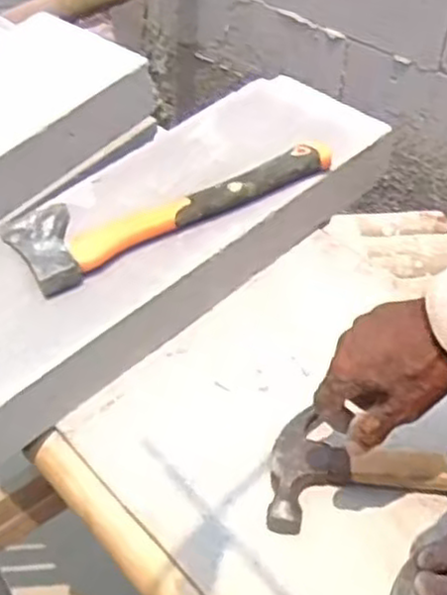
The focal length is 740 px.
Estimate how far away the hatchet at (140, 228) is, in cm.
80.2
